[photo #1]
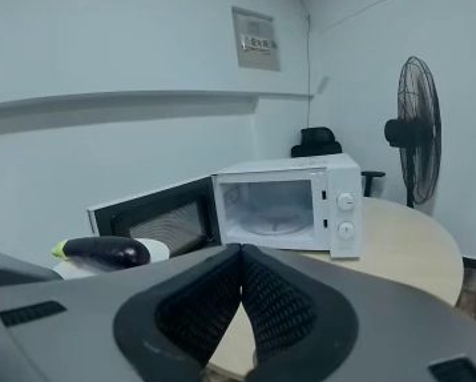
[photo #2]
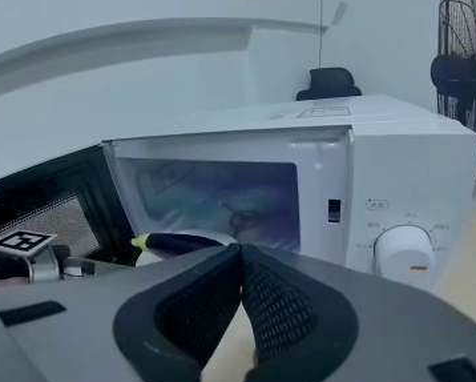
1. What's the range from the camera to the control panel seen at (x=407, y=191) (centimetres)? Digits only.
10.5
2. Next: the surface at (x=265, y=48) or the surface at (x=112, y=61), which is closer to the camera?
surface at (x=112, y=61)
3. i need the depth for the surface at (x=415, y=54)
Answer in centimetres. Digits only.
77.7
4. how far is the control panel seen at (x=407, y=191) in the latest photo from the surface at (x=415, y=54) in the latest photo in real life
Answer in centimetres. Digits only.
139.8
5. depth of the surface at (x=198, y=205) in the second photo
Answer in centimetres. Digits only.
47.9
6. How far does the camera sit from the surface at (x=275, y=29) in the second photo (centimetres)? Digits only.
100.6
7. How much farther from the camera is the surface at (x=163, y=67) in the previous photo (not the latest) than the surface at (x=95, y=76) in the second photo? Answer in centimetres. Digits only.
28.1
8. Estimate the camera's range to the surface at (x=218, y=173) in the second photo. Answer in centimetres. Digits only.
53.4
